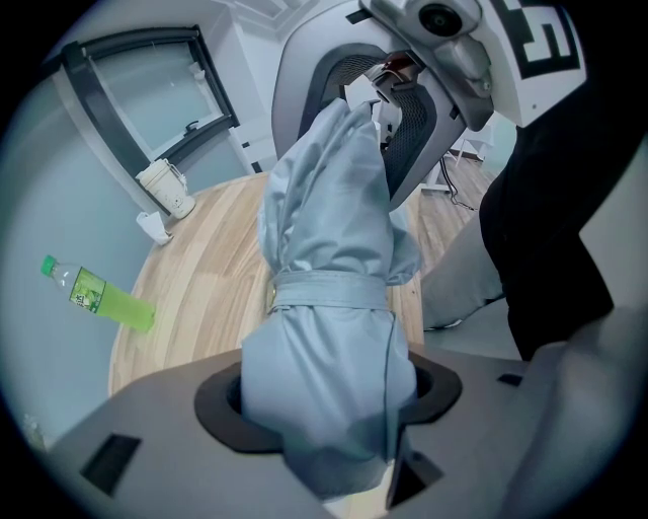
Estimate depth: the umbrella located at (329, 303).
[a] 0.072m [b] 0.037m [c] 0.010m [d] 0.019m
[a]
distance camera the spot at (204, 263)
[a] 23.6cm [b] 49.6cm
[a]
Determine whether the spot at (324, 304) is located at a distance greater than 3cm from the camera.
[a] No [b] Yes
[b]
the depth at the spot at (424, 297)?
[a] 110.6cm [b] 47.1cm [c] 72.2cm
[b]
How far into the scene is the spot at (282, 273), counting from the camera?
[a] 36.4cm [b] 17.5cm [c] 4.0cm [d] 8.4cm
[d]
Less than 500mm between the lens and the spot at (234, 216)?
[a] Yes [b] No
[a]
